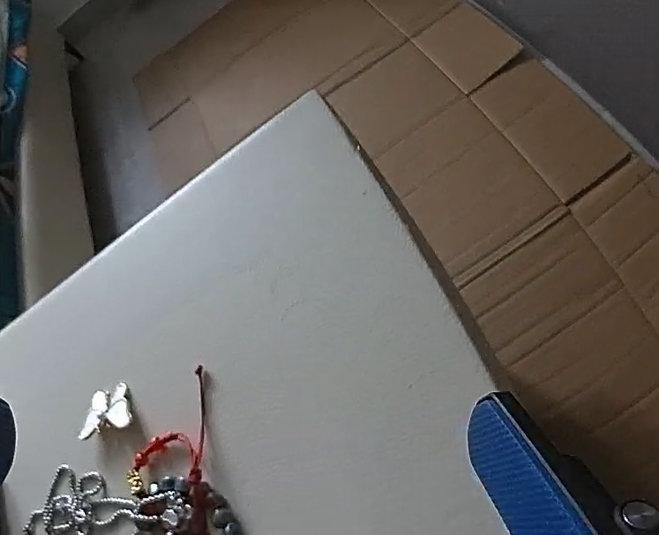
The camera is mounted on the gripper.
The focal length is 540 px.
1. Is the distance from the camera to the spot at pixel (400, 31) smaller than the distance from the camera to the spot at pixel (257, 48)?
yes
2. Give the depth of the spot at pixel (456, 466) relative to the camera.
~192 mm
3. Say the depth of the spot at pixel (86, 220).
~914 mm
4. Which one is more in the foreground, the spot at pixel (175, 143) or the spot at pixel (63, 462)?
the spot at pixel (63, 462)
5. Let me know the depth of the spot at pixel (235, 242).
~286 mm
